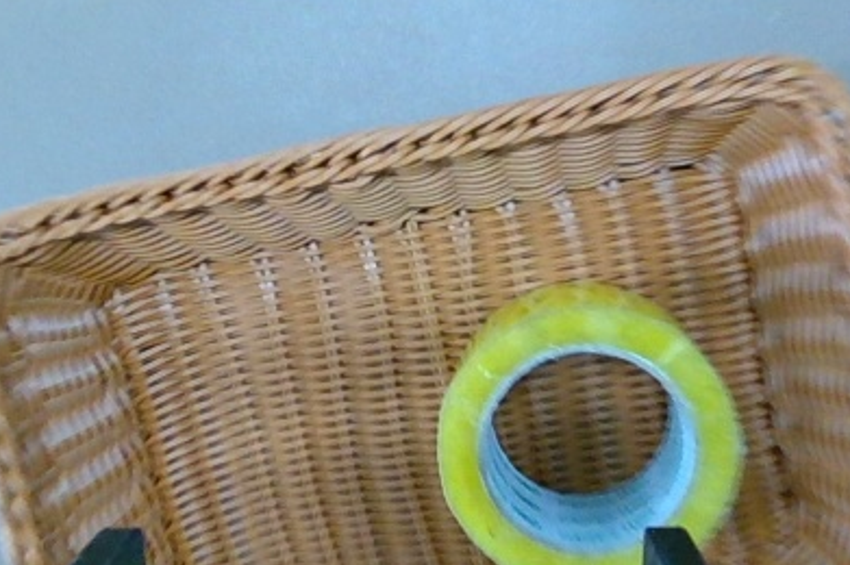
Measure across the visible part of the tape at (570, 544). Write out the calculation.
Real span ≈ 10.1 cm
Edges: (458, 522), (703, 356)
Span in pixels = sqrt((703 - 458)^2 + (522 - 356)^2) = 296 px
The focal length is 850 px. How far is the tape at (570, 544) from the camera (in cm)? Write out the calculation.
Depth = focal length * real span / span in pixels = 850 * 10.1 / 296 = 29.0 cm
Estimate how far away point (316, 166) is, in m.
0.30
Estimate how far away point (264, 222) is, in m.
0.33
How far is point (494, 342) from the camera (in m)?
0.29
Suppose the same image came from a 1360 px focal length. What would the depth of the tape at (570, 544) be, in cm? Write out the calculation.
Depth = focal length * real span / span in pixels = 1360 * 10.1 / 296 = 46.4 cm
